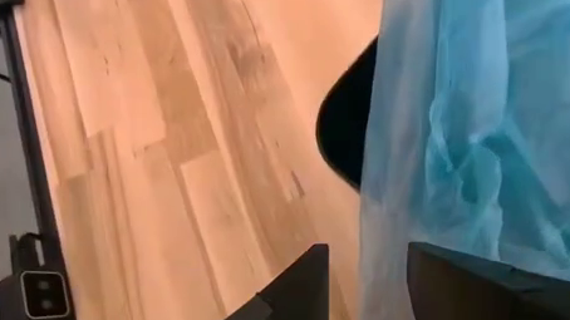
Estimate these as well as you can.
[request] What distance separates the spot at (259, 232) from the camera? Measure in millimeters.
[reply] I'd estimate 380 mm.
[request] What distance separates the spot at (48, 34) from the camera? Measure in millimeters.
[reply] I'd estimate 521 mm.
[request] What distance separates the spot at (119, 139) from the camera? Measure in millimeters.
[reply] I'd estimate 450 mm.
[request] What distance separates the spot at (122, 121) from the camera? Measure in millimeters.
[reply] I'd estimate 456 mm.
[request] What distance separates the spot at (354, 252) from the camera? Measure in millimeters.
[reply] I'd estimate 352 mm.
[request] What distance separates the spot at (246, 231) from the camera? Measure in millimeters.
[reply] I'd estimate 383 mm.
